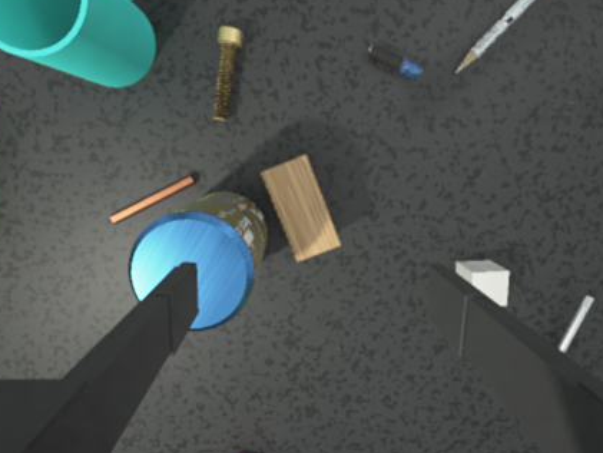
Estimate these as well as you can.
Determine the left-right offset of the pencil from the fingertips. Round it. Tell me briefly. I'd say 16 centimeters right.
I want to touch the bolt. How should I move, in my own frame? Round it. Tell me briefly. 6 centimeters left, 12 centimeters up and 15 centimeters forward in the hand's frame.
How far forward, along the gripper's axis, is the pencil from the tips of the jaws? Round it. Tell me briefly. Still 15 centimeters.
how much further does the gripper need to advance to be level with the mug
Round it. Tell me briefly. The mug is 14 centimeters ahead.
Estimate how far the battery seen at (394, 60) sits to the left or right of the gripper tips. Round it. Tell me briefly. I'd say 7 centimeters right.
